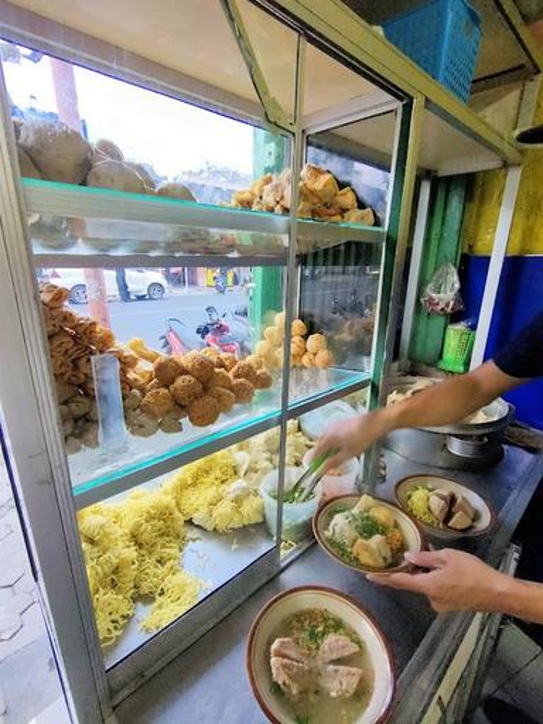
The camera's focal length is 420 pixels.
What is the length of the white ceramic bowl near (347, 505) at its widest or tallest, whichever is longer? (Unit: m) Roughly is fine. 0.18 m.
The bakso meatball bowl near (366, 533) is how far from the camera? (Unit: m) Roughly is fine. 0.63 m.
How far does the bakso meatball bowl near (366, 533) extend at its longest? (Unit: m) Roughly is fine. 0.17 m.
